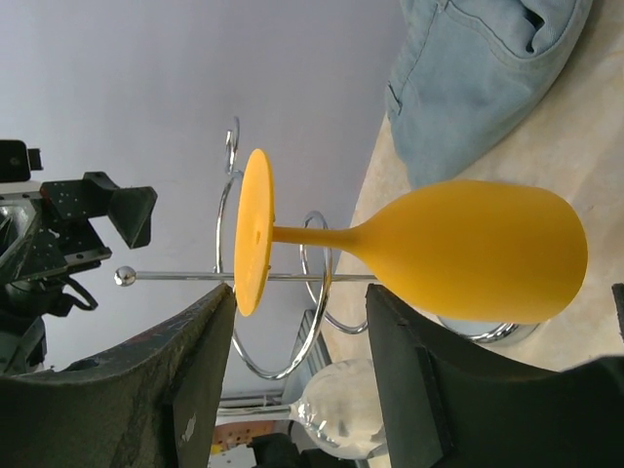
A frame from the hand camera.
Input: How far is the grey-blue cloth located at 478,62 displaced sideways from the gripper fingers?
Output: right: 14.3 cm
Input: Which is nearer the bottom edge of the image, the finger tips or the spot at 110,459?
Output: the spot at 110,459
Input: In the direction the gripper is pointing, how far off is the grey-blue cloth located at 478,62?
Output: 23.3 cm
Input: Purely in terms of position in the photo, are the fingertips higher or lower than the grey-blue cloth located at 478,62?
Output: lower
